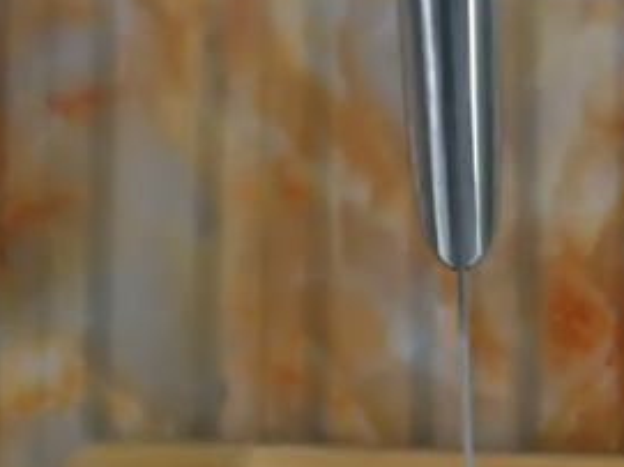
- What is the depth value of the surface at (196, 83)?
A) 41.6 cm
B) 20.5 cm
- A
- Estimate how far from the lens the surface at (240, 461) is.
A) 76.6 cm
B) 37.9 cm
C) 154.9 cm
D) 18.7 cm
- B
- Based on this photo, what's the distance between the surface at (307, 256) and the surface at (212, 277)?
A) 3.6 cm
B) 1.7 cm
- A
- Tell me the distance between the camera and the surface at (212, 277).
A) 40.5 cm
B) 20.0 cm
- A
